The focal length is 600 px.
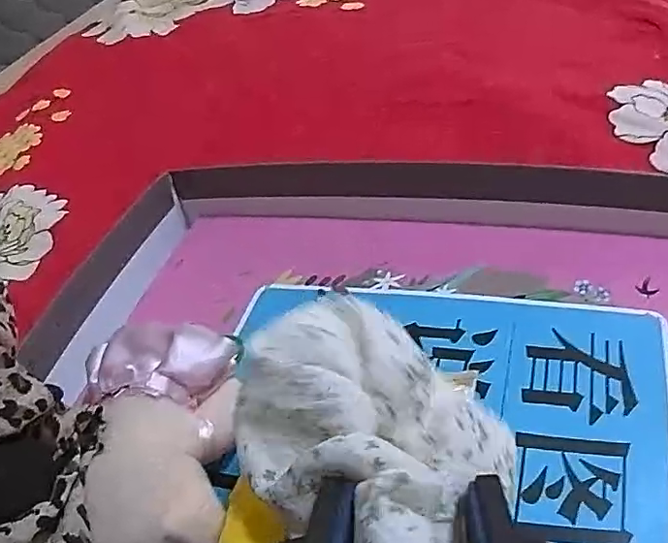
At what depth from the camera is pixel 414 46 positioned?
396 mm

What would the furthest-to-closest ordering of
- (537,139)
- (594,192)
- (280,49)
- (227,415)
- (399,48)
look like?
(280,49), (399,48), (537,139), (594,192), (227,415)

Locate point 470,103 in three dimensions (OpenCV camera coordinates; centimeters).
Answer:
(7.7, -10.0, 33.4)

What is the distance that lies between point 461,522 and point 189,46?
472 millimetres

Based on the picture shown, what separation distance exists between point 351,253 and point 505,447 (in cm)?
14.6

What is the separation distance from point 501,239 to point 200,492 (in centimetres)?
16.5

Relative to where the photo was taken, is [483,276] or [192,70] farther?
[192,70]

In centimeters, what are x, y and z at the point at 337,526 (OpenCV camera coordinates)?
(0.0, 4.3, 9.5)

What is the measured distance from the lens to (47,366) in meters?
0.228

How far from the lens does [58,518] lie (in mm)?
138

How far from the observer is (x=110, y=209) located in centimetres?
32.5

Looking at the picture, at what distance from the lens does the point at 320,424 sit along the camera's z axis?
0.397 ft

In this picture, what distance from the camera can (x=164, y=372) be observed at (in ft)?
0.614

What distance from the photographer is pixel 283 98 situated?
378mm

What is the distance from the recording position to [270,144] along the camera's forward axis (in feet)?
1.126

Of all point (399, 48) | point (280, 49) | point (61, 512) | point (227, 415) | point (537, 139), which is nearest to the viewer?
point (61, 512)

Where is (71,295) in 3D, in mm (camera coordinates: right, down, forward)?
(-116, 8, 245)

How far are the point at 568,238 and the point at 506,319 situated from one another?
56 millimetres

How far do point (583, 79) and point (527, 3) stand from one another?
130mm

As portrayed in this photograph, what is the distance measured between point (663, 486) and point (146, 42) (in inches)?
20.86

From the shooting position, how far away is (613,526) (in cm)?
14.6

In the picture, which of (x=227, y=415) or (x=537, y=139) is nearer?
(x=227, y=415)
